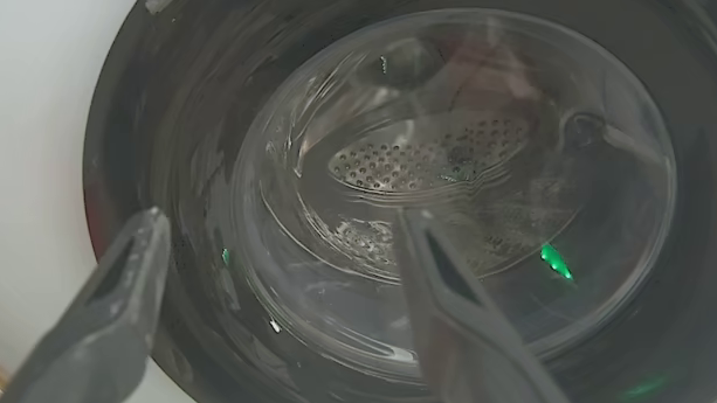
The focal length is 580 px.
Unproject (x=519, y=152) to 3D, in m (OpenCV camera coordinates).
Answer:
(0.119, -0.037, 0.445)

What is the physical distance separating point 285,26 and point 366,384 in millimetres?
308

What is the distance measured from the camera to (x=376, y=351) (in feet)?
1.647

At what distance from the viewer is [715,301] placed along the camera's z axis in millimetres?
414

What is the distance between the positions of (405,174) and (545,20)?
0.549 feet

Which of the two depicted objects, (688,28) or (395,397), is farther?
(395,397)

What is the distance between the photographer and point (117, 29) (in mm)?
352

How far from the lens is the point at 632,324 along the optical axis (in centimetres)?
44.2

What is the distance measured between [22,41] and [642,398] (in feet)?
1.695

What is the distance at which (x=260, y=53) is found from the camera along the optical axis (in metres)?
0.348

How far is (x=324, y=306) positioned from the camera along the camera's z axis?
0.493 meters

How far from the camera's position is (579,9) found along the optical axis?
0.336m

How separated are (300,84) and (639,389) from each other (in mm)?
340

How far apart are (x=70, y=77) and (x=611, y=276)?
16.41 inches

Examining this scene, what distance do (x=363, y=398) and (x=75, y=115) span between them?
1.070 ft

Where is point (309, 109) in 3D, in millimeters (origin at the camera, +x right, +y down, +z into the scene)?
(-36, -67, 410)

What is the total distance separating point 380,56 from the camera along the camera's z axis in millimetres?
388

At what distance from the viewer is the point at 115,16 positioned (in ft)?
1.142

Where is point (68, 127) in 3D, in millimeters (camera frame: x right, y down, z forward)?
(-211, -54, 395)

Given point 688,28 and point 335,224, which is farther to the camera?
point 335,224

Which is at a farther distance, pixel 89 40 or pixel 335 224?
pixel 335 224
